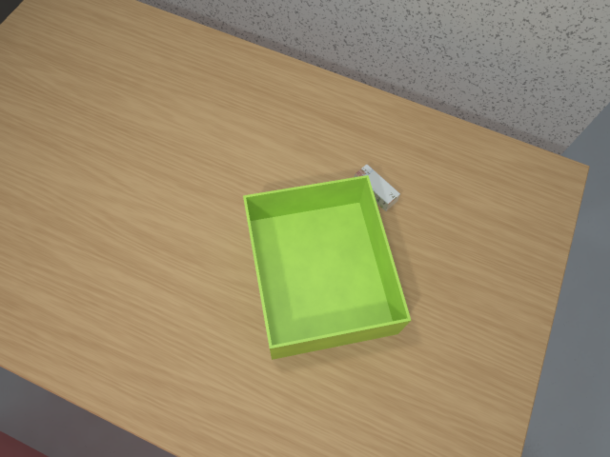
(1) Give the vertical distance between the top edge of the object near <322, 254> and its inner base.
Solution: Approx. 7.6 cm.
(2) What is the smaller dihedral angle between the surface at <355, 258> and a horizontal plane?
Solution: Approx. 0 deg.
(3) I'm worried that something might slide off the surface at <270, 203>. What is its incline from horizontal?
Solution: Approx. 90 deg.
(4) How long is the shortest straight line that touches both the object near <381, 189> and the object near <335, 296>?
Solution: Approx. 1.5 cm.
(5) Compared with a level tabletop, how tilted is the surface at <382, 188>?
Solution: Approx. 0 deg.
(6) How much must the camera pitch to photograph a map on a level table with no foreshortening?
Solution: Approx. 24 deg.
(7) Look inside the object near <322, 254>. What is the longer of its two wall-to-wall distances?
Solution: Approx. 20.4 cm.
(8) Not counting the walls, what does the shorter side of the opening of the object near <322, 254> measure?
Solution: Approx. 17.0 cm.
